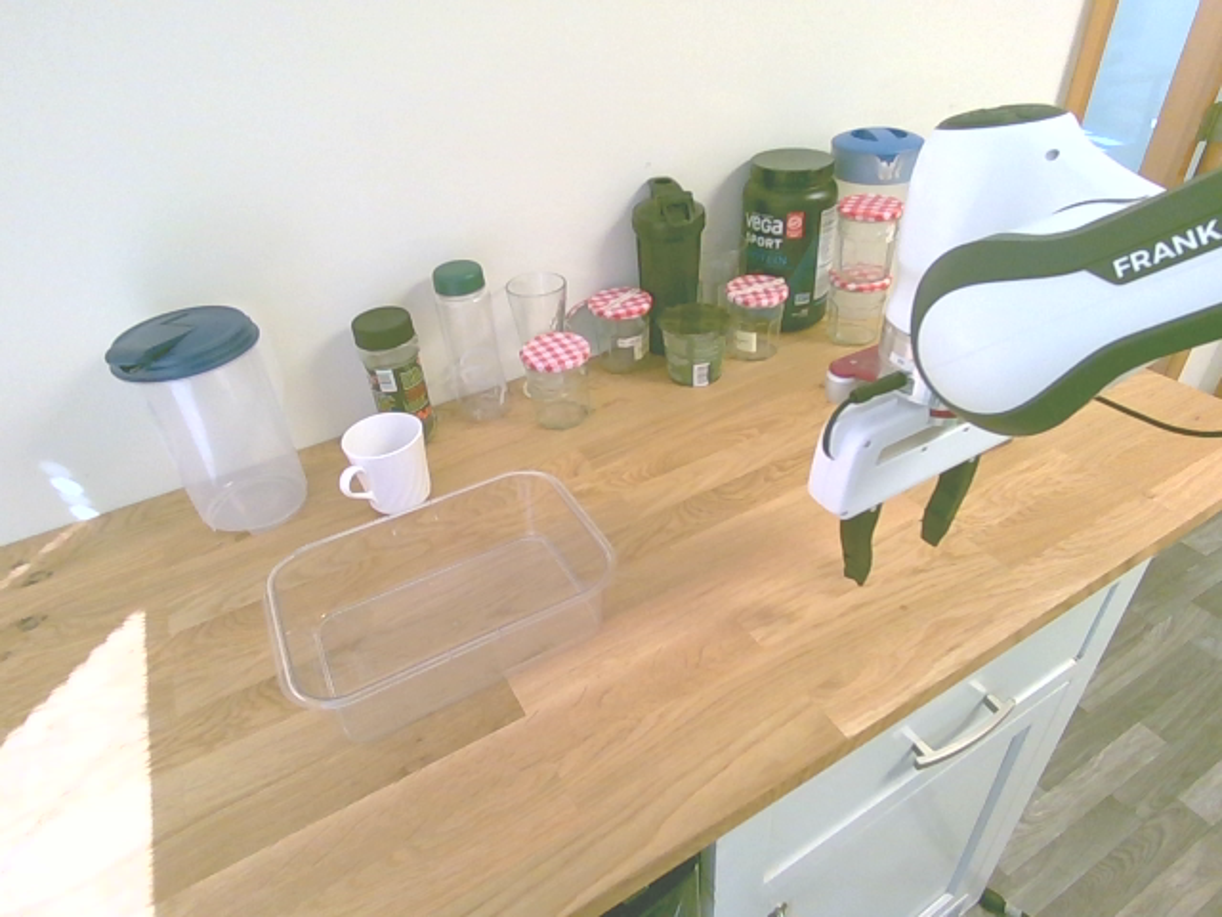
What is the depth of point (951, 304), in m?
0.364
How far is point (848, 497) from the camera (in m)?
0.519
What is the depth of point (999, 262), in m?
0.346
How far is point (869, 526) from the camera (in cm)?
56.6
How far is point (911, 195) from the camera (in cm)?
46.0
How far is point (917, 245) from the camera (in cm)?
46.1
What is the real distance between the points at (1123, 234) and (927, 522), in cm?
37.5
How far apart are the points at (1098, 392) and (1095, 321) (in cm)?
3.5
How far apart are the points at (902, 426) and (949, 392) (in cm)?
13.0
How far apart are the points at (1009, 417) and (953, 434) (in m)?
0.190
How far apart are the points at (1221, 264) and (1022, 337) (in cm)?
7.4
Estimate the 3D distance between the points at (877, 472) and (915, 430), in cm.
4.0
